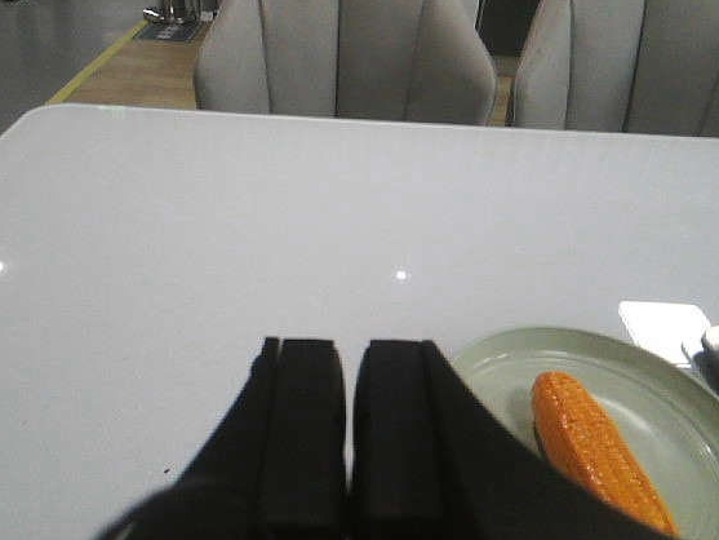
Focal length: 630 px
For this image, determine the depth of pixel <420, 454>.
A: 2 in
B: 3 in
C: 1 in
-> B
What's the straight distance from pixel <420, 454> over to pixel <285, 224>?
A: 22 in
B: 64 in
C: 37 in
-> A
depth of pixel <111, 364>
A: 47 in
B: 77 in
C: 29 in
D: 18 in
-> D
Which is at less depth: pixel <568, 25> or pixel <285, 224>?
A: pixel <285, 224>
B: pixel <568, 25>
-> A
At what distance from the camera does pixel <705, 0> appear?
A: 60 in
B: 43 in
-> B
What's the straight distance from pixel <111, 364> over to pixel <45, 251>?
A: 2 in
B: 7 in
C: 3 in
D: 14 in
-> B
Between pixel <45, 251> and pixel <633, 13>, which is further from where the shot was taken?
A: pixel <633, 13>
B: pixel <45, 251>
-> A
